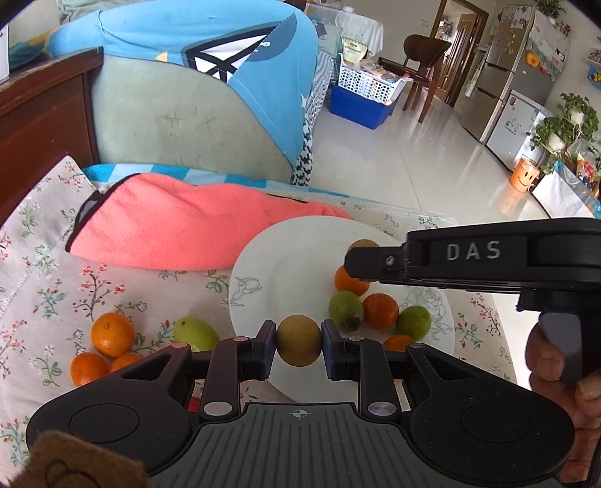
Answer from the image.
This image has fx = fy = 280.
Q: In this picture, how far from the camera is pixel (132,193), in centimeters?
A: 23.9cm
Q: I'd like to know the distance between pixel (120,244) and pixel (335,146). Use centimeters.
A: 122.7cm
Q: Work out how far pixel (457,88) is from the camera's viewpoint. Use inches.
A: 124.3in
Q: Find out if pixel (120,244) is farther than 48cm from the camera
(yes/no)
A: No
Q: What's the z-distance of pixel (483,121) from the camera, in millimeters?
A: 2204mm
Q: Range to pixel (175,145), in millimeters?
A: 340mm
